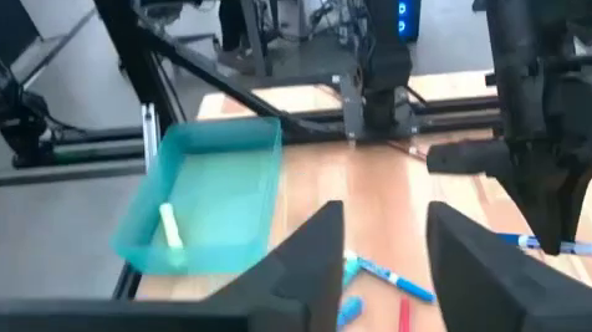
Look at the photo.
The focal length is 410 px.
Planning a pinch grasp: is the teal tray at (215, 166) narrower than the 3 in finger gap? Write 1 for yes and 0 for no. 0
